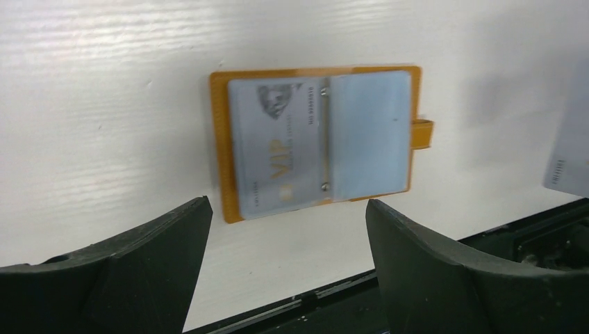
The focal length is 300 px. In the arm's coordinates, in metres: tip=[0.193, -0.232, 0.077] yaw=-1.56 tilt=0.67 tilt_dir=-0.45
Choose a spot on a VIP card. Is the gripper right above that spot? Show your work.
VIP card: pixel (278, 149)
Going straight down, the gripper lands at: (262, 169)
Error right in the image ≈ 0.012 m
Error up in the image ≈ 0.013 m
Image right, in the arm's axes = (cos(yaw), sin(yaw)) = (cos(-1.56), sin(-1.56)) = (0.011, -1.000)
Image up, in the arm's axes = (-sin(yaw), cos(yaw)) = (1.000, 0.011)
Move = error right × image right + error up × image up = 0.012 × (0.011, -1.000) + 0.013 × (1.000, 0.011) = (0.013, -0.012) m
Goal = tip + move = (0.193, -0.232) + (0.013, -0.012) = (0.206, -0.244) m
Distance to move = √(0.013² + (-0.012)²) = 0.018 m
Lined up (within 0.02 m)? 0.018 < 0.02, so yes
